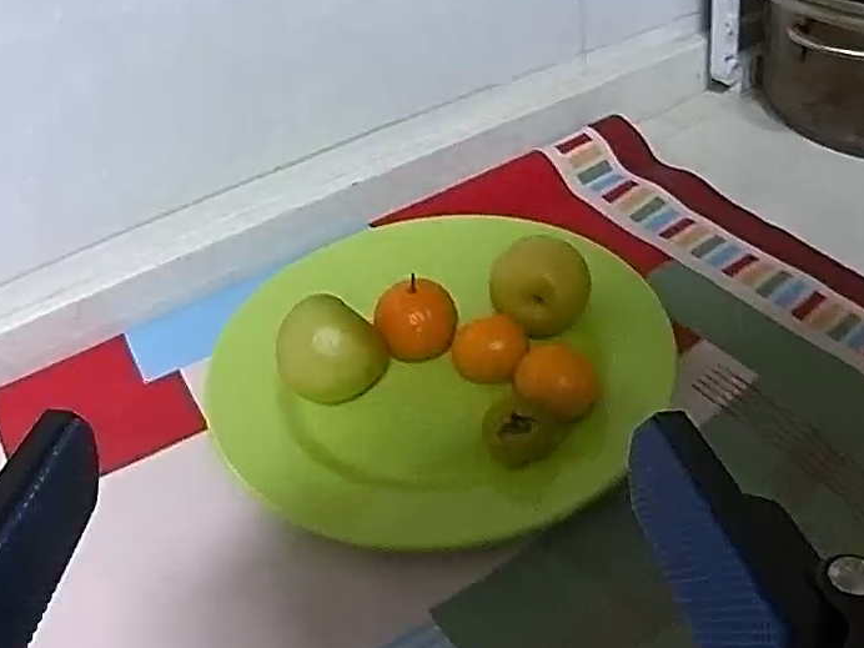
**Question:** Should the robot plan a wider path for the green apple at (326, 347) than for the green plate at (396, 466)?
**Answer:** No.

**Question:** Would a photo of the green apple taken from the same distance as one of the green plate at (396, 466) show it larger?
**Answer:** No.

